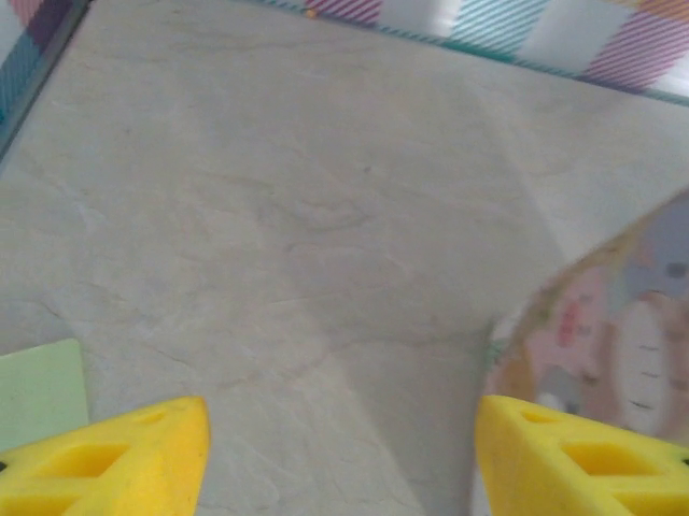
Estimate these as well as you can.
Check whether the distance from the camera to pixel column 410, row 268 is below 70 cm. Reply YES or NO.
YES
What's the z-distance of pixel column 584, row 131 from the camera (centimetres)?
47.6
If I drew a straight line from pixel column 584, row 131 to pixel column 565, row 420, how long would it be (centimetres)?
49.8
How much more distant than pixel column 420, row 364 is pixel column 363, row 33 (centimetres)?
13.3
At what distance from the camera does pixel column 565, row 420 appear (centimetres)?
7.5
If I'm looking through this camera, how far away is pixel column 451, row 180 (centimetres)?
42.5
